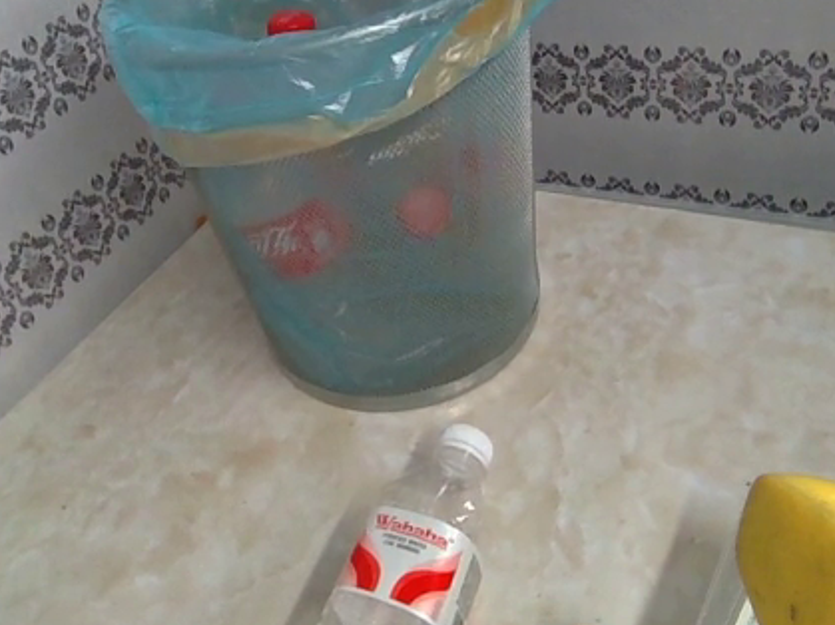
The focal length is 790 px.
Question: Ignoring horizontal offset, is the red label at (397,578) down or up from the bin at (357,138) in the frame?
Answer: down

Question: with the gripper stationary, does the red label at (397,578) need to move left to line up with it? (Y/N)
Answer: Y

